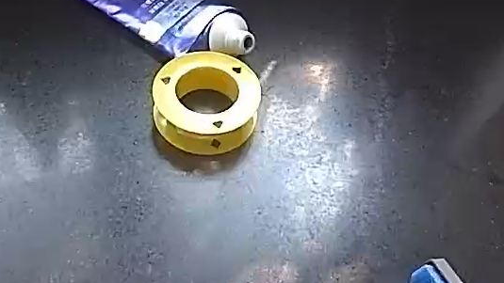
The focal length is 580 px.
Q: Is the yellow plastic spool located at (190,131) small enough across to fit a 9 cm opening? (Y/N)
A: Y
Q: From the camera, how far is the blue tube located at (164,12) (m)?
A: 0.348 m
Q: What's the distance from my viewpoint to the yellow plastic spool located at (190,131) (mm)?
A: 284 mm
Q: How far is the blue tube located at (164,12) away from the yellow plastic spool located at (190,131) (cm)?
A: 9.5 cm
